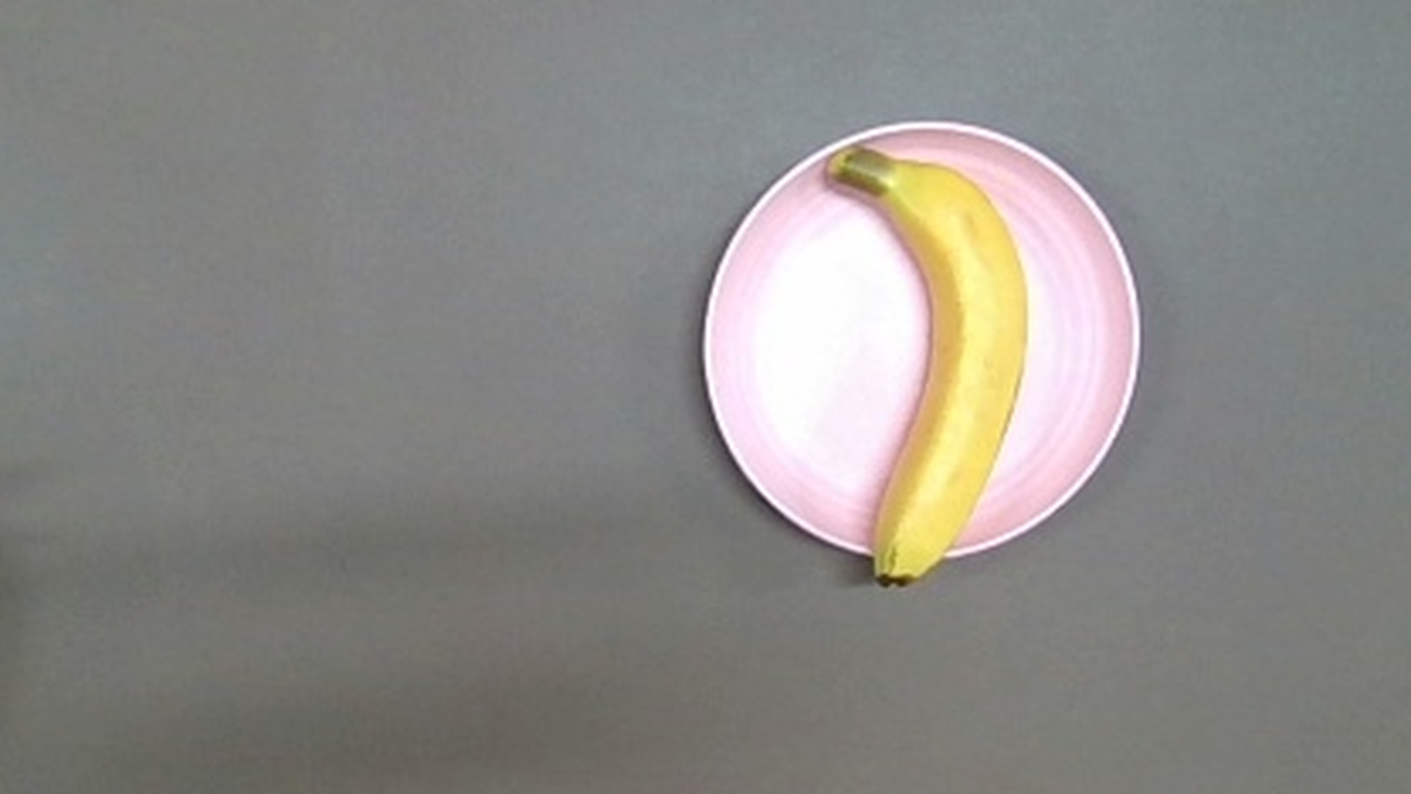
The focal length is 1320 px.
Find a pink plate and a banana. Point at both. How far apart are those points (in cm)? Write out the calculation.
Pink plate: pixel (819, 307), depth: about 60.9 cm
Banana: pixel (954, 229), depth: about 56.8 cm
Difference in the image plane: about 6.0 cm
Depth difference = 60.9 - 56.8 = 4.1 cm
Distance = sqrt(difference in the image plane^2 + depth difference^2) = sqrt(6.0^2 + 4.1^2) = 7.3 cm
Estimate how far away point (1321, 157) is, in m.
0.601
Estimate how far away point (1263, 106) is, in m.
0.598
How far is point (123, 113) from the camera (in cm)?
60.8
